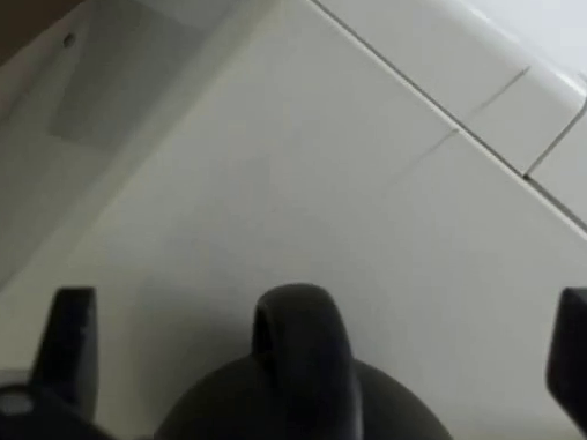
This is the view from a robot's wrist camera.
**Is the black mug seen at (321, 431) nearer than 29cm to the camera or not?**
yes

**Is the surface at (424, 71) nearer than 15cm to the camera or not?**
no

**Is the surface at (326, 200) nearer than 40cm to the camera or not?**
yes

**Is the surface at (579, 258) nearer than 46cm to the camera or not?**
yes

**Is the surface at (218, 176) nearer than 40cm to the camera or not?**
yes

